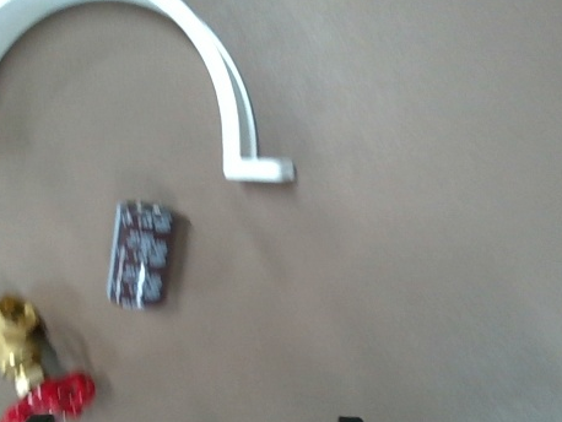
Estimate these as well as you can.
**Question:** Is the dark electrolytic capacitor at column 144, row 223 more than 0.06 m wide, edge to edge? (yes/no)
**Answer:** no

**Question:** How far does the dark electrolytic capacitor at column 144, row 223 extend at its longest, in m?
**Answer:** 0.050 m

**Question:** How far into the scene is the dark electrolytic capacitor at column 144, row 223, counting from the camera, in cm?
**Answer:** 21.8 cm

